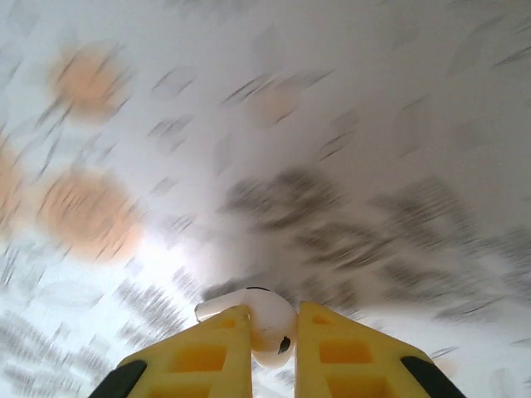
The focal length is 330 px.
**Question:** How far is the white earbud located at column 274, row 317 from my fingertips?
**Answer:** 0.3 centimeters

